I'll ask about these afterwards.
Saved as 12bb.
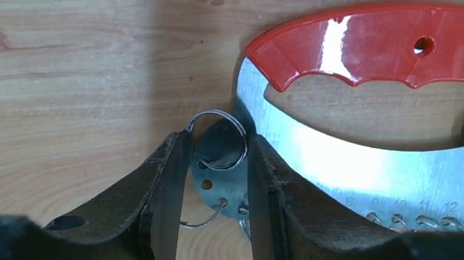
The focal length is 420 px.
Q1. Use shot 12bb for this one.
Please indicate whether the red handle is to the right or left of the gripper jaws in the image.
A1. right

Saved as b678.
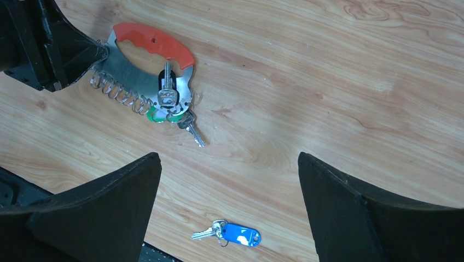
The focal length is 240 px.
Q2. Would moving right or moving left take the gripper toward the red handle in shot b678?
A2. left

